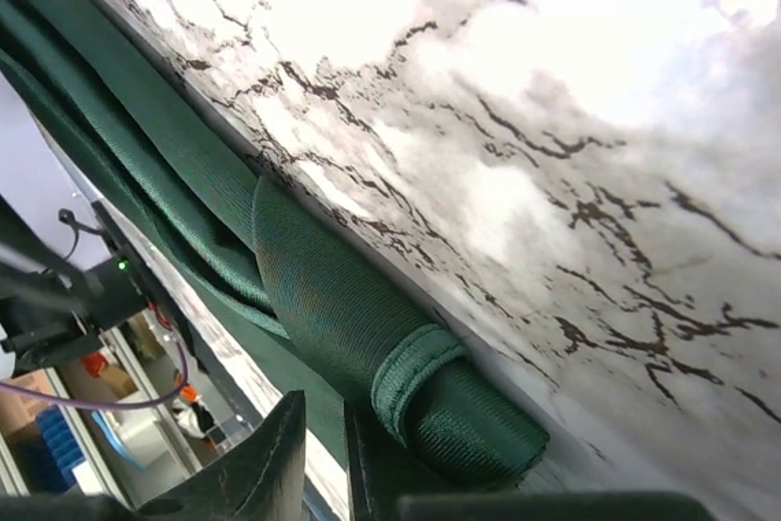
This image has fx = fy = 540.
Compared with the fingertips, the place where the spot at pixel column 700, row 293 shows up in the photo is higher.
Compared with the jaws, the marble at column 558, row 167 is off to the right.
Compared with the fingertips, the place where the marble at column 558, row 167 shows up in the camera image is higher.
